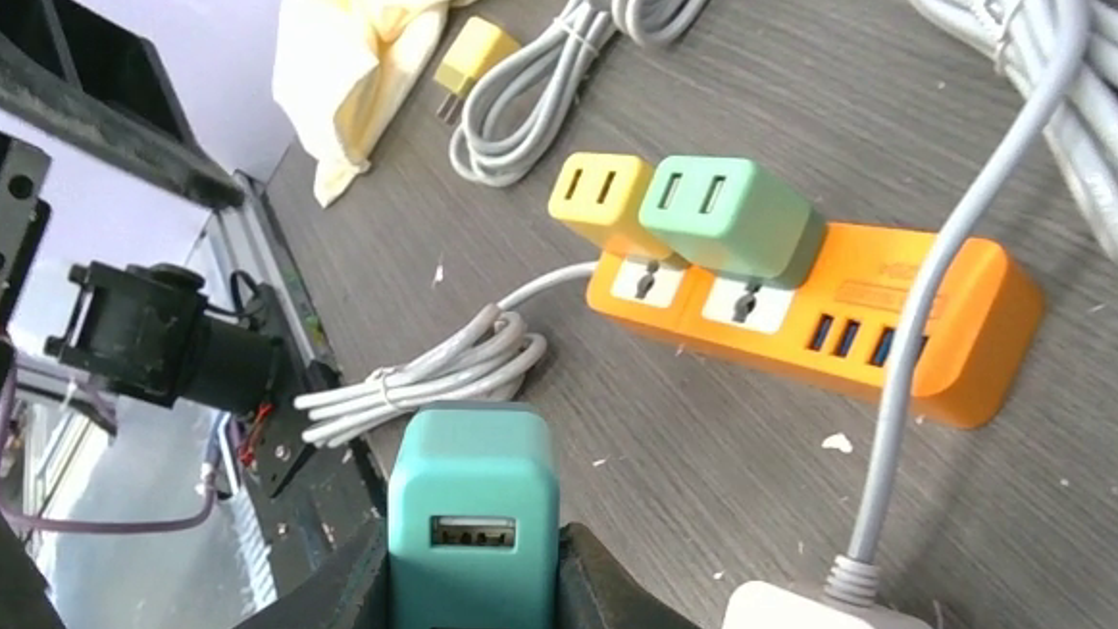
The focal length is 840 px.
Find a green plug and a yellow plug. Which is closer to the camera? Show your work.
Green plug: pixel (734, 220), depth ≈ 24.4 cm
Yellow plug: pixel (483, 43), depth ≈ 48.4 cm
Compare the depths: 24.4 < 48.4
Closer to the camera: green plug
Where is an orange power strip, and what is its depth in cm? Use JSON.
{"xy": [813, 335], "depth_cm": 26.5}
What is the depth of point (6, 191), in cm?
20.1
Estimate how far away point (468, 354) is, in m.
0.40
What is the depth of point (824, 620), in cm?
22.4
